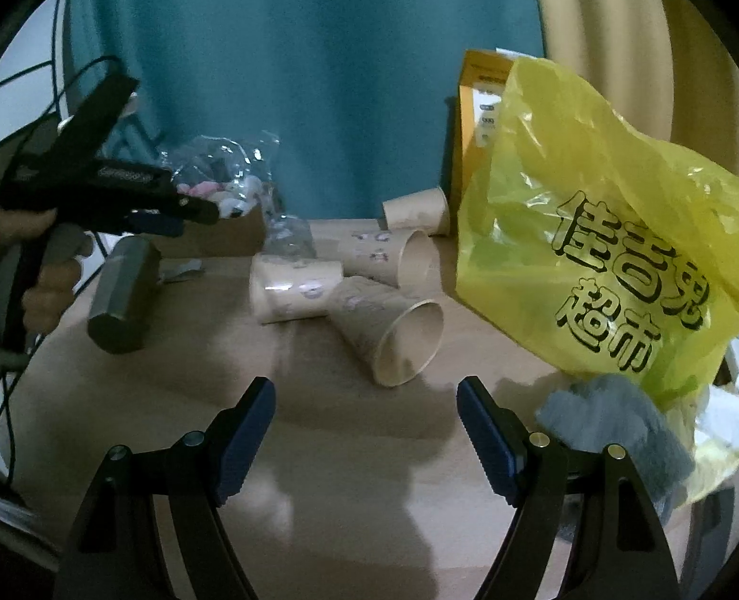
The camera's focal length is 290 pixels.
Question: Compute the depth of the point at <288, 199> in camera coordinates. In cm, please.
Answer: 46.8 centimeters.

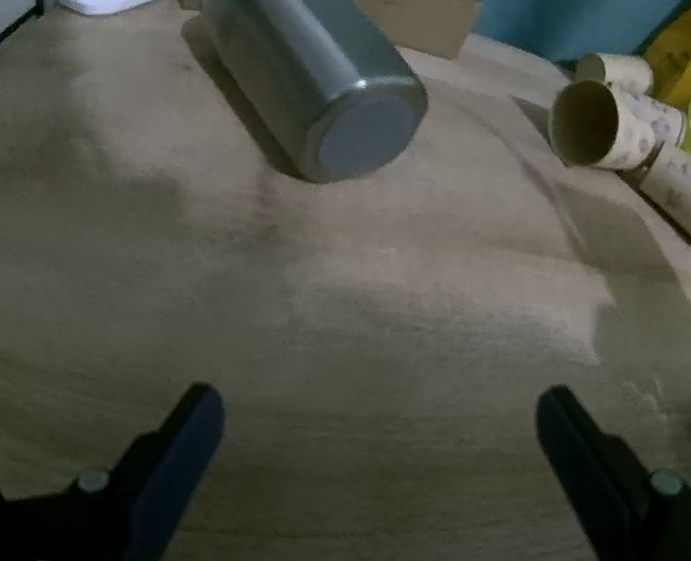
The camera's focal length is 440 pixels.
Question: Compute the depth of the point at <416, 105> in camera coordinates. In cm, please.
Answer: 19.1 centimeters.

